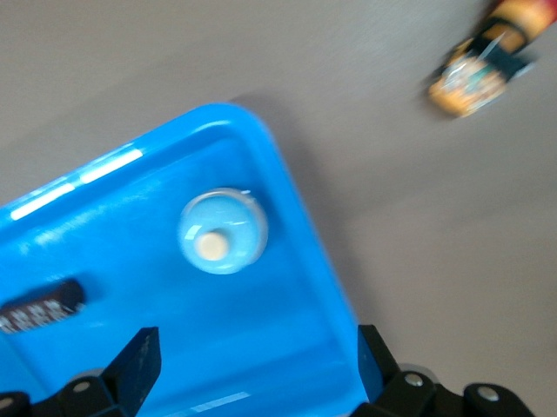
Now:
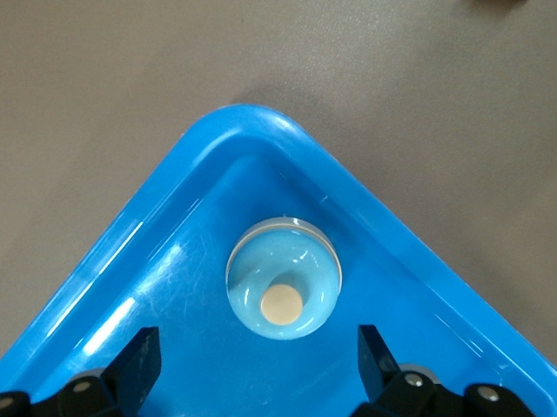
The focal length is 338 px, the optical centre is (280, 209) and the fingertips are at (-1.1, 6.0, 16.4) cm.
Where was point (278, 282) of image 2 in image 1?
[217, 231]
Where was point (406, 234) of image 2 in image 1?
[312, 238]
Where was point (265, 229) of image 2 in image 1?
[223, 194]
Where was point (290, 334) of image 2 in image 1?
[210, 268]
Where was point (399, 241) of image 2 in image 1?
[306, 239]
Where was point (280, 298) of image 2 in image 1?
[214, 242]
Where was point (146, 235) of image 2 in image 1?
[140, 165]
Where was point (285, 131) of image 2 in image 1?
[261, 136]
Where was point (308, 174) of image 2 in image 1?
[264, 170]
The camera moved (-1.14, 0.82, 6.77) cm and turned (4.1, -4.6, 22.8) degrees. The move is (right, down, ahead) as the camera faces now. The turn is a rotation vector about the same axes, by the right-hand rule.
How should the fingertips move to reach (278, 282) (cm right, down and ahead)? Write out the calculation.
Match in image 1: (217, 231)
Lens distortion: small
Without the rotation = (217, 231) rotated by (-4.1, 4.6, -22.8) degrees = (262, 272)
Disparity in x = 262 - 278 = -16 px
Pixels from centre = 262 - 280 = -18 px
Depth = (focal length * move right - pixels from centre * move ahead) / disparity = (338 * (-1.14) - (-18) * 6.77) / (-16) = (-385.32 - (-121.86)) / (-16) = -263.46 / (-16) = 16.5 cm
Right of the camera = (x - centre x) * depth / focal length = (278 - 280) * 16.5 / 338 = -0.1 cm
Down from the camera = (y - centre y) * depth / focal length = (282 - 209) * 16.5 / 338 = 3.6 cm
From the fingertips = (right, down, depth) - fingertips = (-0.1, 3.6, 16.5) - (-1.1, 6.0, 16.4) = (1.0, -2.4, 0.1) cm
Between the fingers? no
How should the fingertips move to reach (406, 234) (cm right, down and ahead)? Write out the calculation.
Match in image 1: (312, 238)
Lens distortion: small
Without the rotation = (312, 238) rotated by (-4.1, 4.6, -22.8) degrees = (353, 242)
Disparity in x = 353 - 406 = -53 px
Pixels from centre = 353 - 280 = 73 px
Depth = (focal length * move right - pixels from centre * move ahead) / disparity = (338 * (-1.14) - 73 * 6.77) / (-53) = (-385.32 - 494.21) / (-53) = -879.53 / (-53) = 16.6 cm
Right of the camera = (x - centre x) * depth / focal length = (406 - 280) * 16.6 / 338 = 6.2 cm
Down from the camera = (y - centre y) * depth / focal length = (234 - 209) * 16.6 / 338 = 1.2 cm
From the fingertips = (right, down, depth) - fingertips = (6.2, 1.2, 16.6) - (-1.1, 6.0, 16.4) = (7.3, -4.8, 0.2) cm
Between the fingers? no
